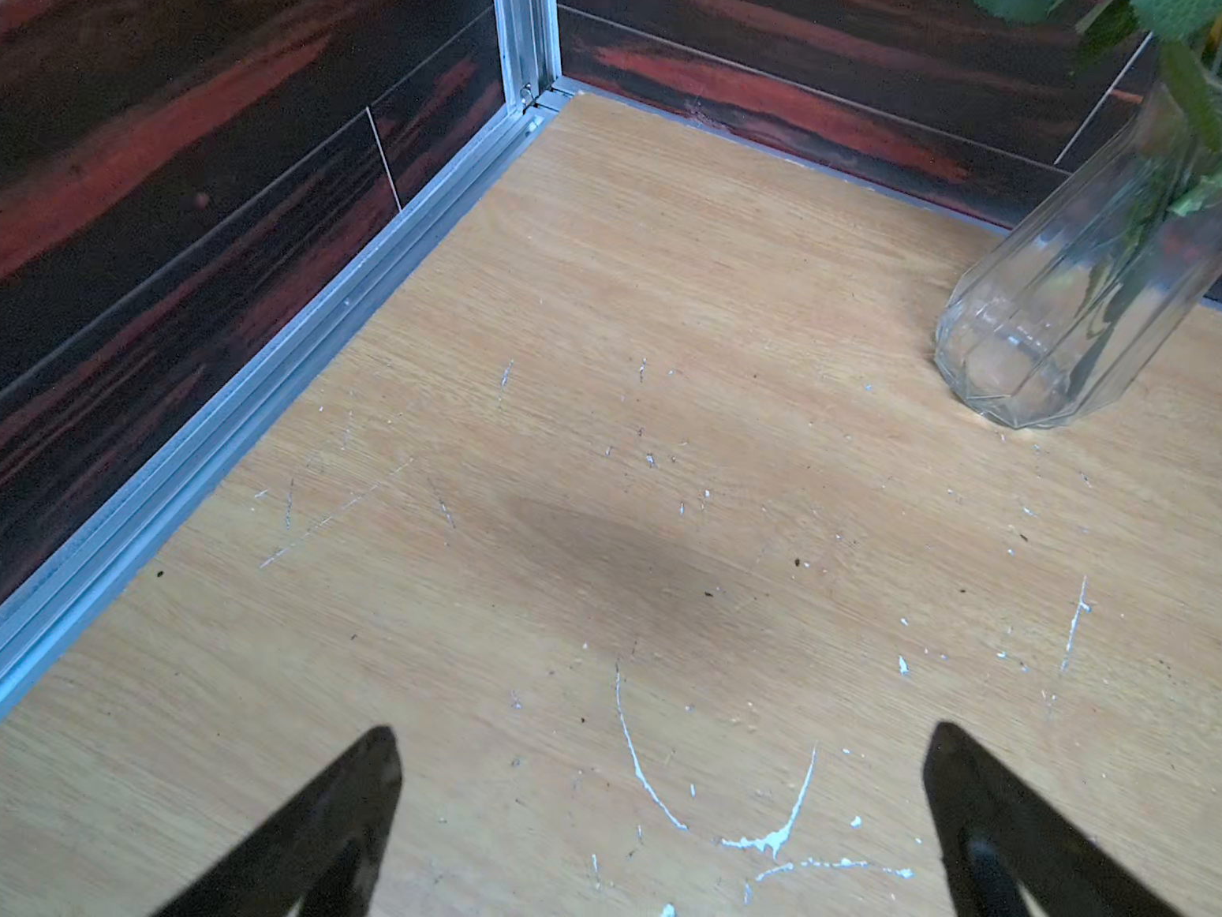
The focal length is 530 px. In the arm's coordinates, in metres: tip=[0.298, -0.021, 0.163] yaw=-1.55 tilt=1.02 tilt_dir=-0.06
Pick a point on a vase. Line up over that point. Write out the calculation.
Vase: pixel (1141, 234)
Spot straight below the gripper: (609, 775)
Error right in the picture: about 0.224 m
Error up in the picture: about 0.192 m
Picture right, in the arm's axes = (cos(yaw), sin(yaw)) = (cos(-1.55), sin(-1.55)) = (0.021, -1.000)
Picture up, in the arm's axes = (-sin(yaw), cos(yaw)) = (1.000, 0.021)
Move = error right * picture right + error up * picture up = 0.224 * (0.021, -1.000) + 0.192 * (1.000, 0.021) = (0.197, -0.220) m
New position = tip + move = (0.298, -0.021) + (0.197, -0.220) = (0.495, -0.241) m
Distance to move = sqrt(0.197^2 + (-0.220)^2) = 0.295 m
Lined up before moving (within 0.02 m)? 0.295 >= 0.02, so no
